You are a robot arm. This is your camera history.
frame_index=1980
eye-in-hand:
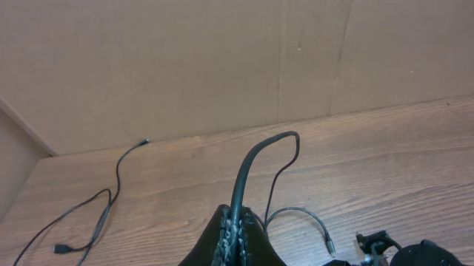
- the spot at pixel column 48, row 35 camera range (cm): 47.5
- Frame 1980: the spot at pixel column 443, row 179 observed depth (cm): 51.8
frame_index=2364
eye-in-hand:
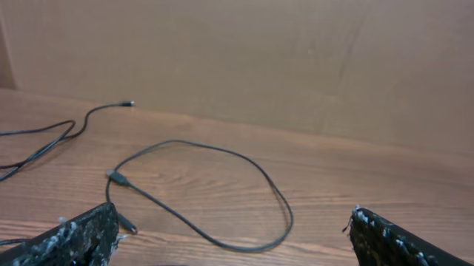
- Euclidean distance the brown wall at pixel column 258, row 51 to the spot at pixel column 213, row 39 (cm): 11.3
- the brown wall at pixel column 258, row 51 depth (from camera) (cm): 58.9
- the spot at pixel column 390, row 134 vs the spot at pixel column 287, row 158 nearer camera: spot at pixel column 287, row 158
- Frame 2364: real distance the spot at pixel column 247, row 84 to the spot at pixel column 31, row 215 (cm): 49.3
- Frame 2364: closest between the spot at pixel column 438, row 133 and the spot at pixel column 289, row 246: spot at pixel column 289, row 246
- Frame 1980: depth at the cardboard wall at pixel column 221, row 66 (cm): 55.6
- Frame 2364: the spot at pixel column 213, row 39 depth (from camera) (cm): 57.1
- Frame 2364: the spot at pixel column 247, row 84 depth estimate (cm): 62.7
